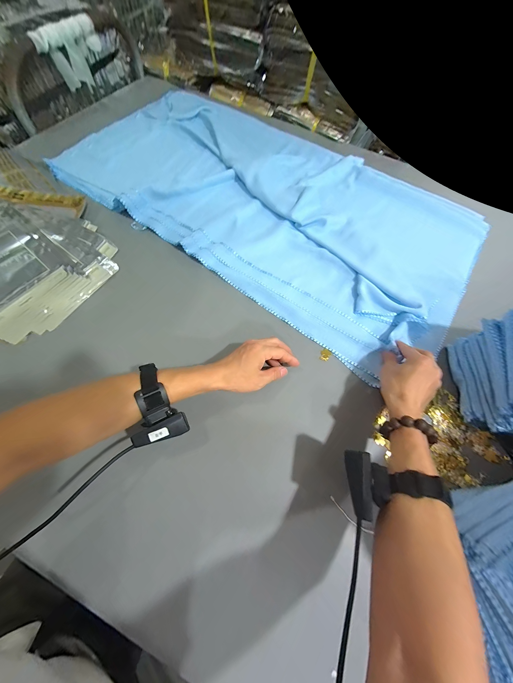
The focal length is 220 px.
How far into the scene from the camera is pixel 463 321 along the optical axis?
0.53 m

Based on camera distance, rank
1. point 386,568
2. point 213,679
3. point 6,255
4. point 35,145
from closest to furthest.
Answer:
point 386,568, point 213,679, point 6,255, point 35,145

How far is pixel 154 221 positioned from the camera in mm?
520

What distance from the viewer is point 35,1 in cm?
64.9

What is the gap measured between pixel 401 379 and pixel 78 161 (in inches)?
36.67

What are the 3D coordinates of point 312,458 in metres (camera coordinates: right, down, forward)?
(0.089, 0.187, 0.354)

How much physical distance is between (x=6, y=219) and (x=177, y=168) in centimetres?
40.4

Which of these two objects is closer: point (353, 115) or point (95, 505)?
point (95, 505)

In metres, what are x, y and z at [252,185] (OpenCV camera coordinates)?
(-0.011, -0.400, 0.569)

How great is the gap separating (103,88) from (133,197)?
0.61 m

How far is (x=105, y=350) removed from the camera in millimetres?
486

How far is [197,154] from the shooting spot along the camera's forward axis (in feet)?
2.07

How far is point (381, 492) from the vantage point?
0.25 meters

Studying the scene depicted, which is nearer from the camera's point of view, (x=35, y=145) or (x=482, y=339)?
(x=482, y=339)

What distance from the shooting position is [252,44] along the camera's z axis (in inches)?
26.11

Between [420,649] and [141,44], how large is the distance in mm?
1931

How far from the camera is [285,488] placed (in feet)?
1.11

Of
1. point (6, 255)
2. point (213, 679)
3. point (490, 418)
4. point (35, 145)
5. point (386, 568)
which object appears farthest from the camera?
point (35, 145)

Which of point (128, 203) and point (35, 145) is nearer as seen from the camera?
point (128, 203)

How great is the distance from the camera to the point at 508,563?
20.3 centimetres

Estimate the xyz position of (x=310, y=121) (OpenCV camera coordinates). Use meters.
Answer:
(0.179, -0.728, 0.731)

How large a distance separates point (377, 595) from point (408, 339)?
0.38 m

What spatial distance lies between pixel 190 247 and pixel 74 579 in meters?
0.56
